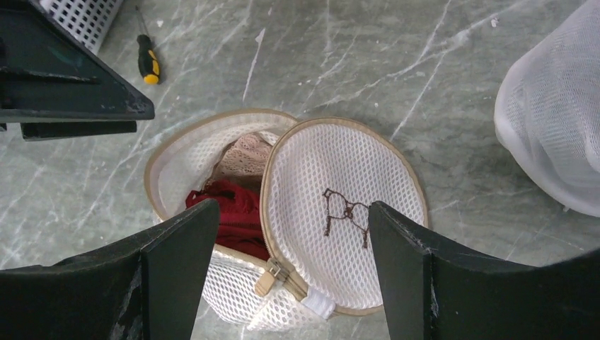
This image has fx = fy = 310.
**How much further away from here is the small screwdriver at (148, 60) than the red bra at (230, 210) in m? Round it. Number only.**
0.19

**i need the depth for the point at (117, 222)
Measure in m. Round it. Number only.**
0.40

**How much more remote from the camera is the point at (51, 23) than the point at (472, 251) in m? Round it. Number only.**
0.09

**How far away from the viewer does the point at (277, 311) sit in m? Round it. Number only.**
0.20

